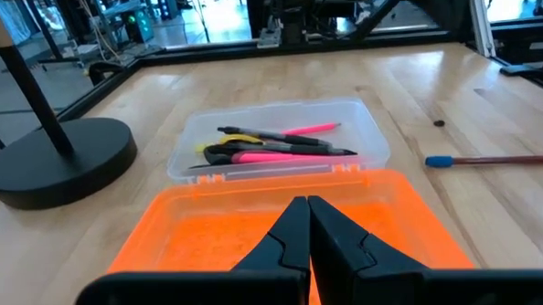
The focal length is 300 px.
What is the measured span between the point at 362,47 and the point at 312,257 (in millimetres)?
632

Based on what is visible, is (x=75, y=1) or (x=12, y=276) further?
(x=75, y=1)

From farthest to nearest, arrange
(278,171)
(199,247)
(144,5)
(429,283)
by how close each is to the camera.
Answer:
(144,5), (278,171), (199,247), (429,283)

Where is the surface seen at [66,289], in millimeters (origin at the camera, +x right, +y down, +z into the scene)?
(-163, 109, 236)

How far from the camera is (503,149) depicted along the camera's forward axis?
1.029ft

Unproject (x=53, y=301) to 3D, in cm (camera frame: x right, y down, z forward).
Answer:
(-16.8, 11.5, 22.9)

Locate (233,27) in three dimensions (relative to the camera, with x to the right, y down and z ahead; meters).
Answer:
(-0.410, -1.357, 3.226)

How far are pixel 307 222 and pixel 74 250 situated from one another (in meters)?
0.272

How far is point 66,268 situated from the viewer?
253 millimetres

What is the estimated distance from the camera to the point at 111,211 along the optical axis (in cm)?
30.3

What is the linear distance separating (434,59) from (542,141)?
279 mm

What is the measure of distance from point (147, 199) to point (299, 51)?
1.554 ft

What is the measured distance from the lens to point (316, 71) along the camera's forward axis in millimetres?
555

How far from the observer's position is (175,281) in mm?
35

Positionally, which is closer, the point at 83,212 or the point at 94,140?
the point at 83,212

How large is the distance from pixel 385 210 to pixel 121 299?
0.846 feet

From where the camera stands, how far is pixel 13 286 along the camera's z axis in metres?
0.244

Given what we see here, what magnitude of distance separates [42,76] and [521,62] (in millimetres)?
4171

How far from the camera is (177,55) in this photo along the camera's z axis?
26.88 inches

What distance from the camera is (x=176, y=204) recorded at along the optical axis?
273 millimetres

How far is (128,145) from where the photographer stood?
0.362 meters

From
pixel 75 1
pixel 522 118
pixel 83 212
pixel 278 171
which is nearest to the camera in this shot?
pixel 278 171
